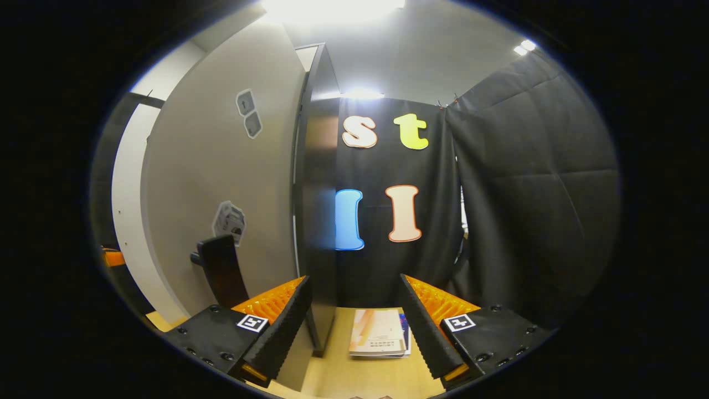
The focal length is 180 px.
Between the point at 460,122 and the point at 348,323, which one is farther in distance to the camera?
the point at 460,122

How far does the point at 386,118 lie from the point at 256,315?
1.06 m

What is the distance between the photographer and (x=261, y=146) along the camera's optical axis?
7.40 inches

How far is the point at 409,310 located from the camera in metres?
0.10

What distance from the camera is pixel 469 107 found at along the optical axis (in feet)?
2.15

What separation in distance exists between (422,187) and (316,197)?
0.68 m

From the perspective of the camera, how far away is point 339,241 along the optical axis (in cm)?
75.7

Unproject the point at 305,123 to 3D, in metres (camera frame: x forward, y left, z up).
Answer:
(0.269, 0.087, 0.159)

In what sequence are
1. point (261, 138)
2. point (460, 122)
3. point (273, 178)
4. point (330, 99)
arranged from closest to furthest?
point (261, 138) < point (273, 178) < point (330, 99) < point (460, 122)

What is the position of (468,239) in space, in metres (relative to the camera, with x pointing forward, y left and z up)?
(0.794, -0.612, -0.220)

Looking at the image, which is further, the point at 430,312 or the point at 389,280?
the point at 389,280

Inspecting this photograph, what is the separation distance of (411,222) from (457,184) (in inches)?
14.61

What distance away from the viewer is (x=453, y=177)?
2.865 feet

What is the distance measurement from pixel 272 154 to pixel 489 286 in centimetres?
88.4

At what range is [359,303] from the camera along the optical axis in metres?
0.80

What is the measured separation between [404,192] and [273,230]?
743 mm

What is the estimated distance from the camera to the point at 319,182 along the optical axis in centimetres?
37.6

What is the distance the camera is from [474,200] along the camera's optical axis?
71.9 cm

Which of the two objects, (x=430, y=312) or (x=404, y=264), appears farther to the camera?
(x=404, y=264)

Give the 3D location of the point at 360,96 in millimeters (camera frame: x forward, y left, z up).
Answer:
(885, -35, 741)

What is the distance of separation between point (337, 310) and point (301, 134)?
2.355 ft

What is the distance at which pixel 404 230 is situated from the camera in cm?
84.7

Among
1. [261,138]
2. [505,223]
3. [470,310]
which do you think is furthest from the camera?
[505,223]
